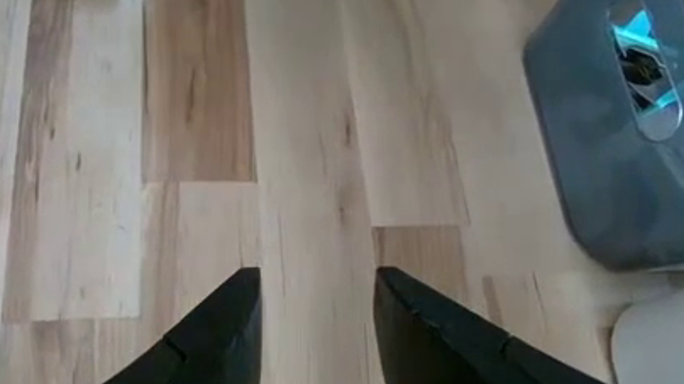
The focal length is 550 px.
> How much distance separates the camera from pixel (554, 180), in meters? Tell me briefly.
Pixel (554, 180) has a depth from the camera of 0.254 m.
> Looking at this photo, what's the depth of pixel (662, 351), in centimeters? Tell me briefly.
Pixel (662, 351) is at a depth of 20.7 cm.
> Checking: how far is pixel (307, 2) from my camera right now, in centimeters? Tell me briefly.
The camera is separated from pixel (307, 2) by 24.8 cm.
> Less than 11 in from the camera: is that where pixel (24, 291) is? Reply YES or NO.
YES.
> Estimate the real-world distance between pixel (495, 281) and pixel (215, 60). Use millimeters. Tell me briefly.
The direct distance between pixel (495, 281) and pixel (215, 60) works out to 144 mm.
